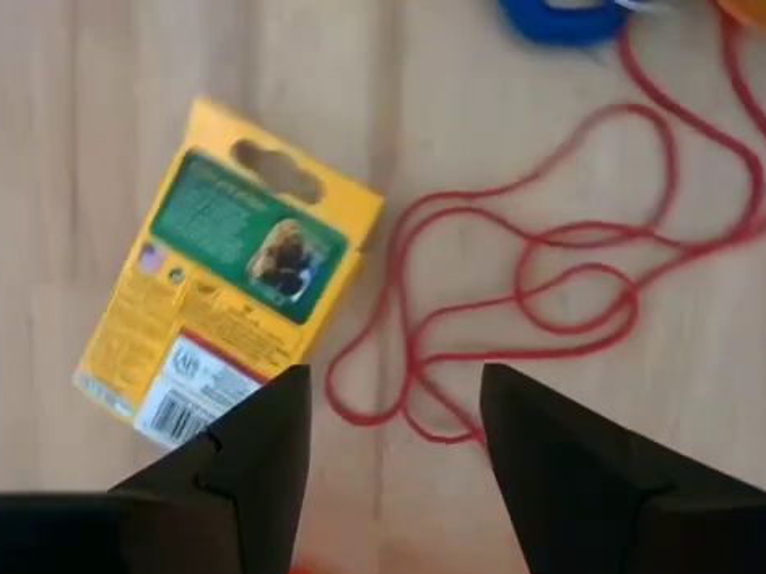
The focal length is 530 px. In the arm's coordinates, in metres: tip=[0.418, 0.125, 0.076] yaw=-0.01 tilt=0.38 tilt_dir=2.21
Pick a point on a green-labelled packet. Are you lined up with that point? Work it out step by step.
Green-labelled packet: pixel (230, 275)
Where the gripper would land: (424, 339)
Offset right in the picture: about -0.063 m
Offset up in the picture: about 0.021 m
Picture right, in the arm's axes = (cos(yaw), sin(yaw)) = (cos(-0.01), sin(-0.01)) = (1.000, -0.010)
Picture up, in the arm's axes = (-sin(yaw), cos(yaw)) = (0.010, 1.000)
Move = offset right * picture right + offset up * picture up = -0.063 * (1.000, -0.010) + 0.021 * (0.010, 1.000) = (-0.063, 0.022) m
Target = tip + move = (0.418, 0.125) + (-0.063, 0.022) = (0.355, 0.147) m
Length of the move = sqrt((-0.063)^2 + 0.022^2) = 0.067 m
Lined up (within 0.02 m)? 0.067 >= 0.02, so no
